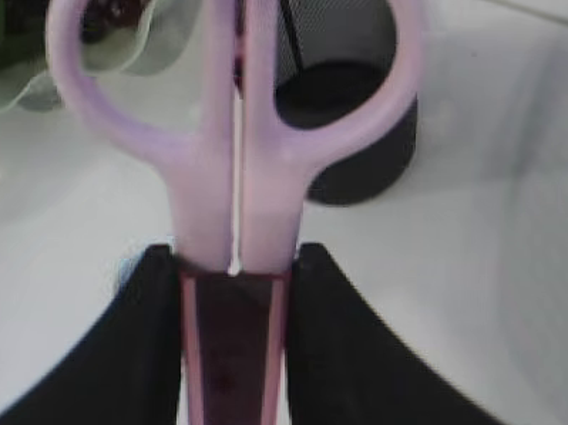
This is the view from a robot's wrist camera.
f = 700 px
For alignment with the pink scissors, what lateral step should the arm take?
Answer:
The lateral move that lines the hand up with the pink scissors is 8 millimeters to the right.
How far is the pink scissors from me, looking through this camera?
Answer:
The pink scissors is at a depth of 105 millimeters.
